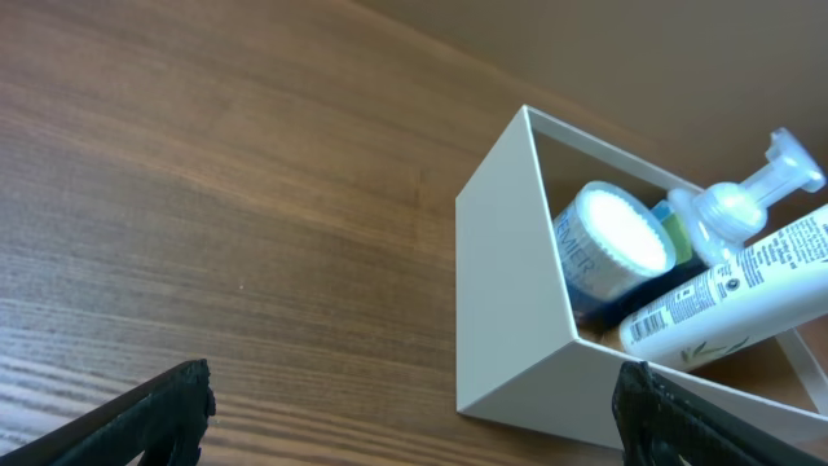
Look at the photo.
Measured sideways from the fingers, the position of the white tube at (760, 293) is 19 cm right.
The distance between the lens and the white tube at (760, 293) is 23 cm.
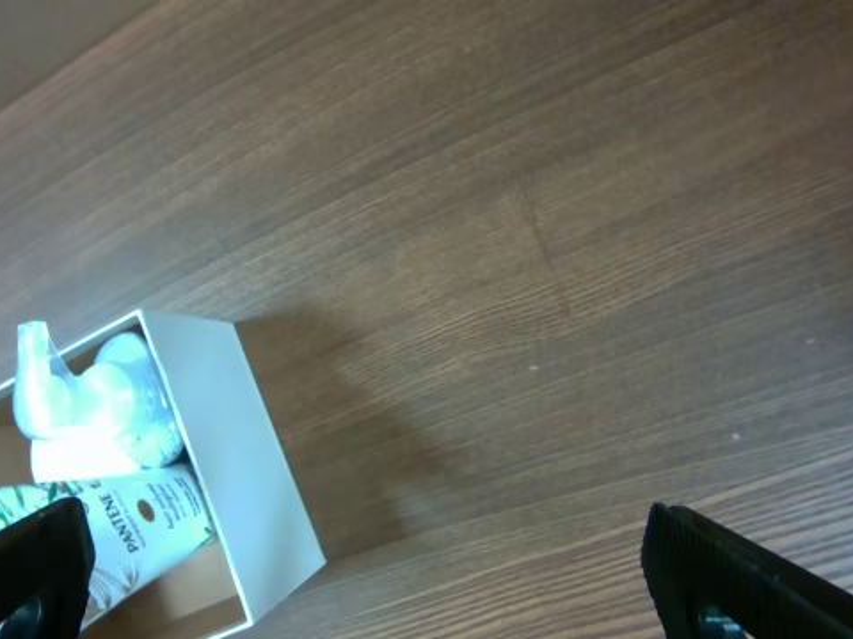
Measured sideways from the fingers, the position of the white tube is 13 cm left.
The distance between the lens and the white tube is 32 cm.
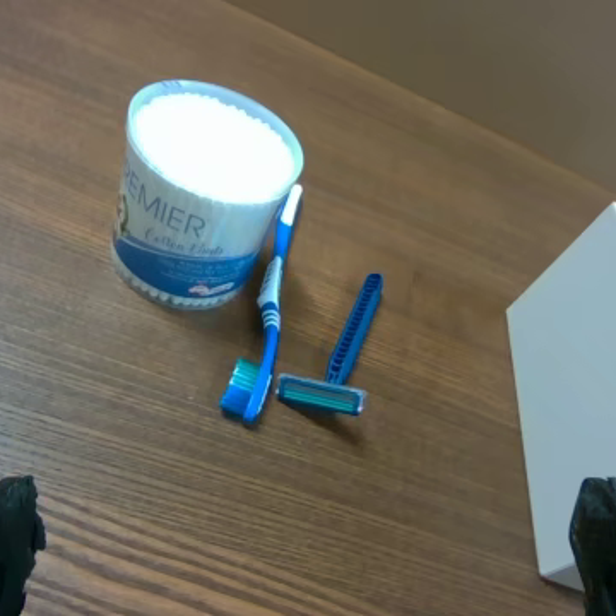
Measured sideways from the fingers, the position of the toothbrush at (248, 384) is 3 cm left.
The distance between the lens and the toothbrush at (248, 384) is 26 cm.
